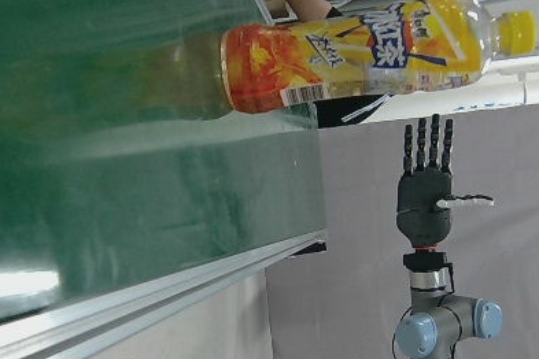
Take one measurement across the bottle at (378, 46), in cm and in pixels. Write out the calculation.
Actual size ~ 5.5 cm
Edge pixels: (373, 11), (385, 92)
Apparent size = sqrt((385 - 373)**2 + (92 - 11)**2) = 82 px
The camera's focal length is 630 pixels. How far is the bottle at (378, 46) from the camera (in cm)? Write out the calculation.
Depth = focal length * actual size / apparent size = 630 * 5.5 / 82 = 42.3 cm
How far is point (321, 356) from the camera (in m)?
1.709
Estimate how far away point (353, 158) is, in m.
1.695
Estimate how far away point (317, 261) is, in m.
1.713
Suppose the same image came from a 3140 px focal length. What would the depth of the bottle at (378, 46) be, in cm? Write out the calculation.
Depth = focal length * actual size / apparent size = 3140 * 5.5 / 82 = 210.6 cm
